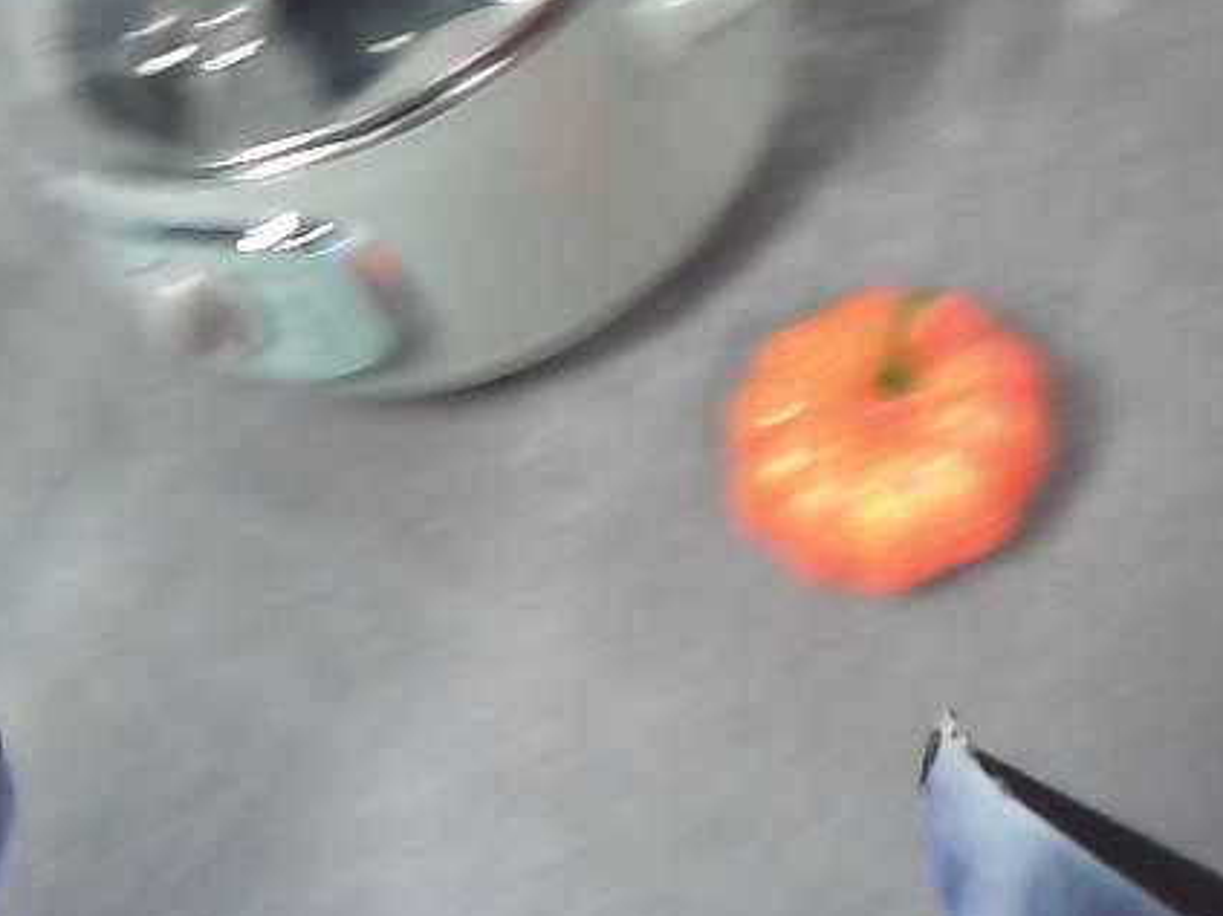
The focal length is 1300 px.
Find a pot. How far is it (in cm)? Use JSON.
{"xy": [478, 203], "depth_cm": 35.7}
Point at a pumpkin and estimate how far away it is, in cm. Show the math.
Position in the image: (889, 437)
Opposite edges: (889, 290), (889, 593)
Apparent size = 593 - 290 = 303 px
Real size ≈ 8.3 cm
Distance from the camera = focal length × real size / apparent size = 1300 × 8.3 / 303 = 35.6 cm
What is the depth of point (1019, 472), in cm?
33.9
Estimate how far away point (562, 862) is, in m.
0.375
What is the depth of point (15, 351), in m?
0.546
